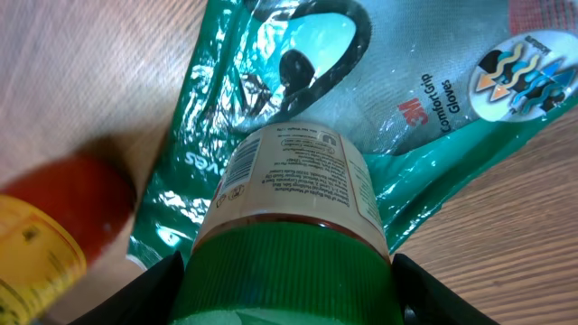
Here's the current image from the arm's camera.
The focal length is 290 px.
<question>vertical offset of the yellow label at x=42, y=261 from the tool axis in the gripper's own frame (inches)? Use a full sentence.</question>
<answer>In the end effector's frame, the vertical correction needed to align with the yellow label at x=42, y=261 is 1.0 inches down.</answer>
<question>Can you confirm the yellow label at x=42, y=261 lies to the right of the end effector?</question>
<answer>nope</answer>
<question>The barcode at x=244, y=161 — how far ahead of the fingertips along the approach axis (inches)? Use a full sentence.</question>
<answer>In the pointing direction, the distance still to close between the jaws and the barcode at x=244, y=161 is 0.8 inches.</answer>
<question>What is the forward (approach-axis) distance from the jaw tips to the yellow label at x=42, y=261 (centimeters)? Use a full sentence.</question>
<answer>The forward distance from the fingertips along the gripper's axis to the yellow label at x=42, y=261 is 2.8 centimeters.</answer>
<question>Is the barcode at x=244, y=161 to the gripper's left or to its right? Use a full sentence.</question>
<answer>In the photo, the barcode at x=244, y=161 is found to the left of the gripper.</answer>
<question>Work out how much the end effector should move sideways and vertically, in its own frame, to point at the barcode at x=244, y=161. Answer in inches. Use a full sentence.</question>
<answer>To line the gripper up with the barcode at x=244, y=161 in its own frame, it should move 0.6 inches left and 1.1 inches up.</answer>
